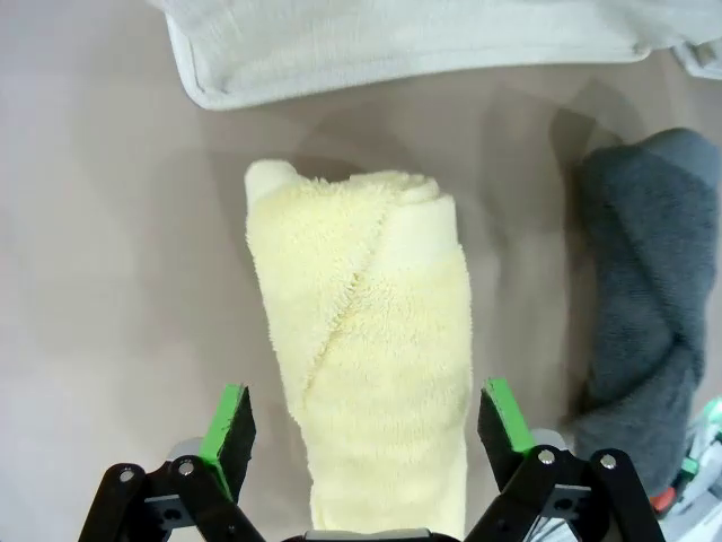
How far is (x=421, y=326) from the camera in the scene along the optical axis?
0.427 feet

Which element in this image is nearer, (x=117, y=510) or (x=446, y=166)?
(x=117, y=510)

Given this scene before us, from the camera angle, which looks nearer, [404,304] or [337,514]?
[404,304]

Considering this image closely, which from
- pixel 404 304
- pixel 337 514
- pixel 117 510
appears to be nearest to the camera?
pixel 117 510

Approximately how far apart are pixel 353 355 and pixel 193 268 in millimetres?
93

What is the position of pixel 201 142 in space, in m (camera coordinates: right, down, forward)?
(-0.071, -0.060, 0.167)

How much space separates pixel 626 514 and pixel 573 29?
195mm

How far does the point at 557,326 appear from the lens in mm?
220

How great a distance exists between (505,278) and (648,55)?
186 millimetres

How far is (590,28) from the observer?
5.84 inches

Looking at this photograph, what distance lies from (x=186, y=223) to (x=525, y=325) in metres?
0.183

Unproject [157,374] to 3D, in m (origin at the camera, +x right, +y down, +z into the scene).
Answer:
(-0.102, 0.049, 0.185)

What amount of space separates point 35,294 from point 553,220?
10.95 inches

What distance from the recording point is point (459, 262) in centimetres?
13.8

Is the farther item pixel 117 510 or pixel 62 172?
pixel 62 172

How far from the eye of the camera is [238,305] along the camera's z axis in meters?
0.186

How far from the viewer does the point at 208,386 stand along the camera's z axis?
19.1 cm

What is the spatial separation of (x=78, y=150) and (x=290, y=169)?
0.368 feet

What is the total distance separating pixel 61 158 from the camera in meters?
0.154

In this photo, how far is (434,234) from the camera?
0.420ft

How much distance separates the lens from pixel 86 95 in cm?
15.1

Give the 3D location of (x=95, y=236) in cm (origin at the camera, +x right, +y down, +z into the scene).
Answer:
(-12.5, -1.9, 16.6)

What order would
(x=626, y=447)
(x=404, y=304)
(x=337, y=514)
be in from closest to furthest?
1. (x=404, y=304)
2. (x=337, y=514)
3. (x=626, y=447)
